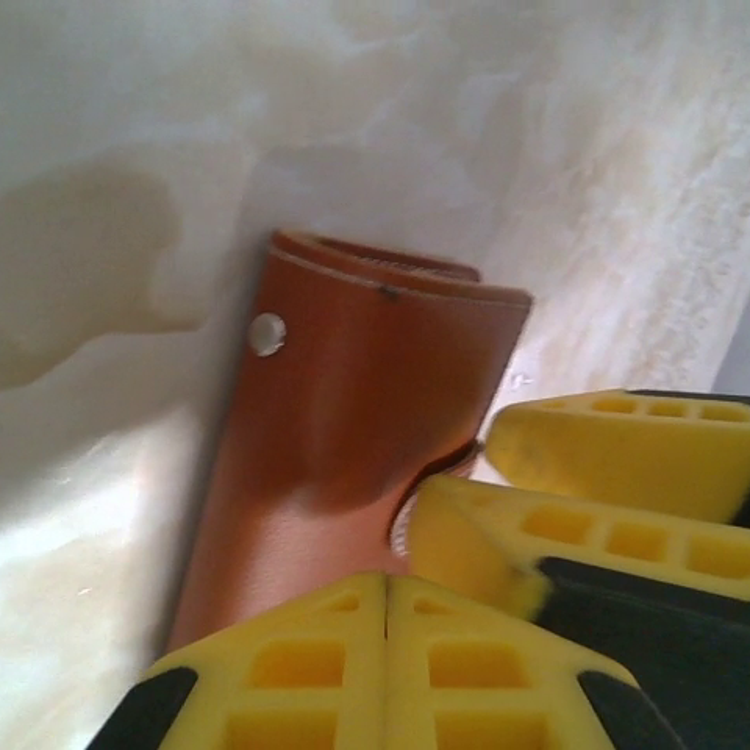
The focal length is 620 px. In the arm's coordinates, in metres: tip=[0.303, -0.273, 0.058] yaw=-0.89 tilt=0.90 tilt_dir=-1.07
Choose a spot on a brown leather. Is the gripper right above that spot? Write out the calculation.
Brown leather: pixel (369, 402)
Going straight down, the gripper lands at: (279, 528)
Offset right in the picture ~ 0.019 m
Offset up in the picture ~ 0.019 m
Picture right, in the arm's axes = (cos(yaw), sin(yaw)) = (cos(-0.89), sin(-0.89)) = (0.629, -0.777)
Picture up, in the arm's axes = (-sin(yaw), cos(yaw)) = (0.777, 0.629)
Move = offset right * picture right + offset up * picture up = 0.019 * (0.629, -0.777) + 0.019 * (0.777, 0.629) = (0.027, -0.003) m
Target = tip + move = (0.303, -0.273) + (0.027, -0.003) = (0.330, -0.276) m
Length of the move = sqrt(0.027**2 + (-0.003)**2) = 0.027 m
Lined up (within 0.02 m)? 0.027 >= 0.02, so no
